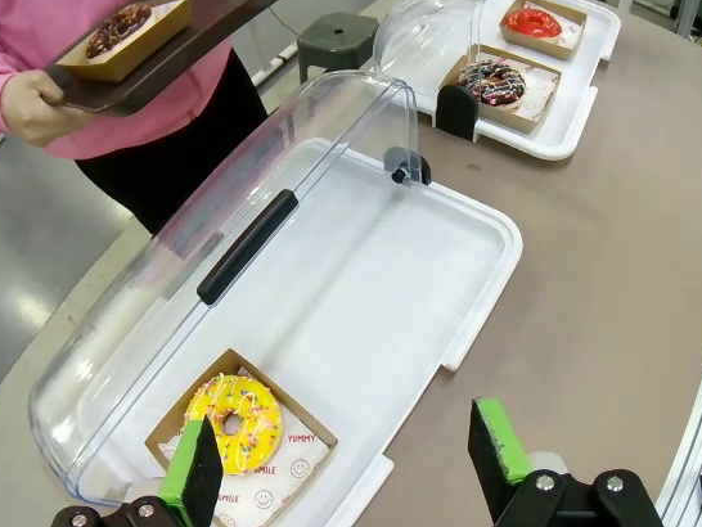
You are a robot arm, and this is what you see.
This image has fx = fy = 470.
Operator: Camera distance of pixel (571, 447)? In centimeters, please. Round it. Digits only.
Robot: 38
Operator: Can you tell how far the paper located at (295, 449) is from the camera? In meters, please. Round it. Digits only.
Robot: 0.41
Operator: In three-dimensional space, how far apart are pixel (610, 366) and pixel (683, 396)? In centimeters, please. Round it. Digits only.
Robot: 10
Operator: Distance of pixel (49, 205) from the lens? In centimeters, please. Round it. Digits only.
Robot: 190
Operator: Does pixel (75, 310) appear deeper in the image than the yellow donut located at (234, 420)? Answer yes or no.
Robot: yes
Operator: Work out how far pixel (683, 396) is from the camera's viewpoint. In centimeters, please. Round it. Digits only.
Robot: 39
